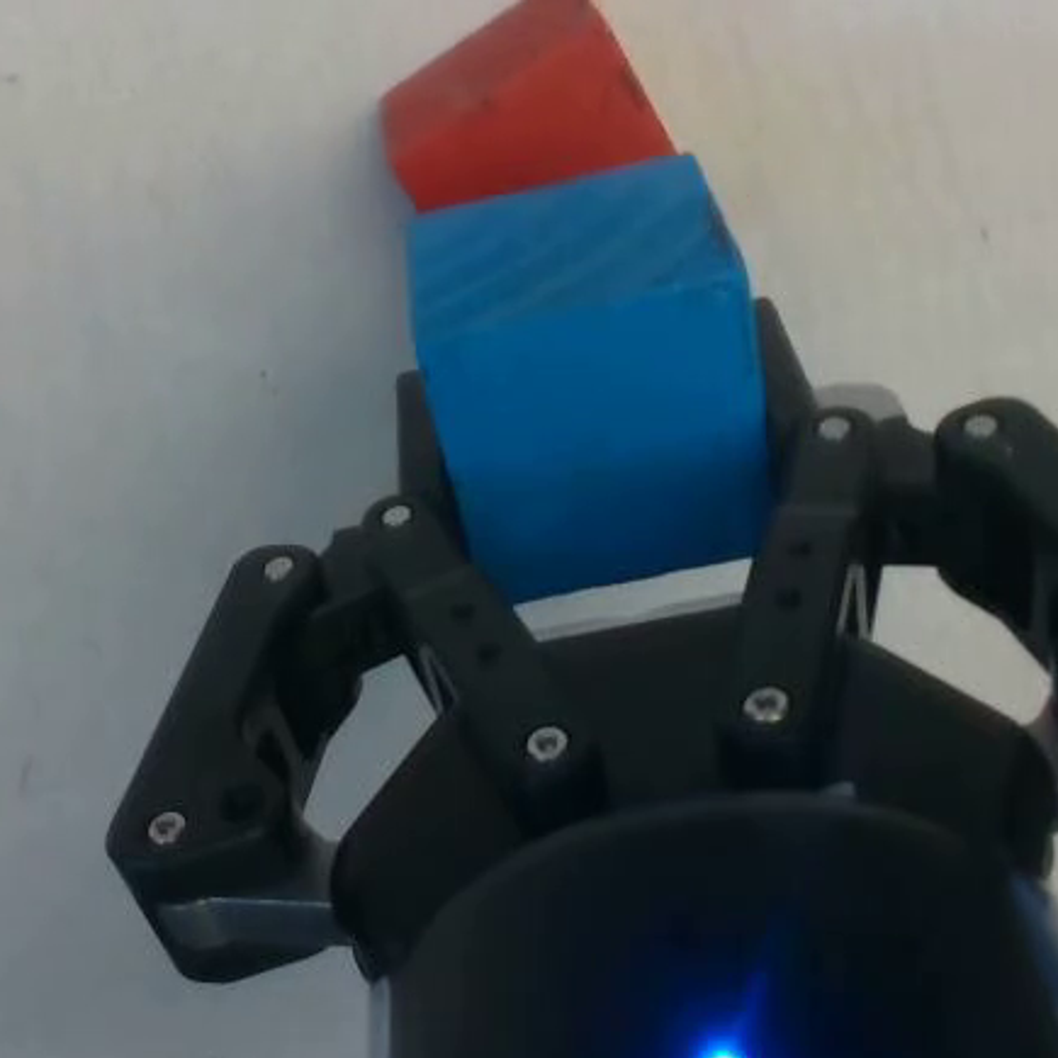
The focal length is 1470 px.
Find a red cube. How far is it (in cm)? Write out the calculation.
Pixel: (519, 105)
Opposite edges: (380, 132), (630, 70)
Size in the image = √((630 - 380)² + (132 - 70)²) = 258 px
Real size ≈ 5.4 cm
Distance = focal length × real size / size in the image = 1470 × 5.4 / 258 = 30.8 cm
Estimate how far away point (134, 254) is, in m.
0.35
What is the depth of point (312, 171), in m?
0.34
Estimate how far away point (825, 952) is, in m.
0.11
